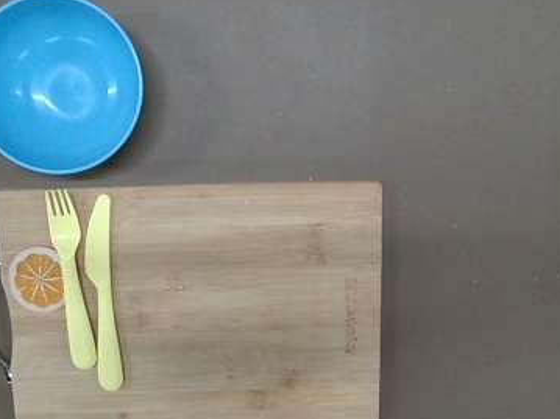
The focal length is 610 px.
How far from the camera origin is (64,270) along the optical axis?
0.51m

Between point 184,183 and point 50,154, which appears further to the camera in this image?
point 184,183

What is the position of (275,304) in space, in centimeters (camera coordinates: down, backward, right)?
(8.4, -53.0, -0.4)

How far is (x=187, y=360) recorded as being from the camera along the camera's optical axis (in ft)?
1.75

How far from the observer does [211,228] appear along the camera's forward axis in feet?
1.71

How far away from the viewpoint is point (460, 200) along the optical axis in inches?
21.03

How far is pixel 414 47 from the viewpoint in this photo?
1.694 ft

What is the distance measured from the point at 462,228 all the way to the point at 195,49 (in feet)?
0.91

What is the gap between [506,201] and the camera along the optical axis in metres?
0.54

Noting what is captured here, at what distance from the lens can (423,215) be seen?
1.754ft

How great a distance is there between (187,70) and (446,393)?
37.1cm

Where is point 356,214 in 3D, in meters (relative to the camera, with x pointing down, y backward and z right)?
(0.004, -0.524, 0.065)

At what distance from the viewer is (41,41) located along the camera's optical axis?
48.4 cm

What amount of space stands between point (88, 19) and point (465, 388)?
1.498ft

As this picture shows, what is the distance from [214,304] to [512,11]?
354 millimetres

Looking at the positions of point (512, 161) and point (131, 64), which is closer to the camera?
point (131, 64)

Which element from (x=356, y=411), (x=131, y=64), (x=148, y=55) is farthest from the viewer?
(x=356, y=411)

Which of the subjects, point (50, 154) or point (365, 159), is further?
point (365, 159)

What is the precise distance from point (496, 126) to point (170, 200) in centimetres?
28.7

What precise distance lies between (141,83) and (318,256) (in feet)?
0.68

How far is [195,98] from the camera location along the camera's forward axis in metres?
0.51

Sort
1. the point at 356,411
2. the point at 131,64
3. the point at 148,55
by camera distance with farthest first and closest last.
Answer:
the point at 356,411 > the point at 148,55 > the point at 131,64

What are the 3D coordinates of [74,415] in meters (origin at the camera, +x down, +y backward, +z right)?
(0.187, -0.535, -0.187)
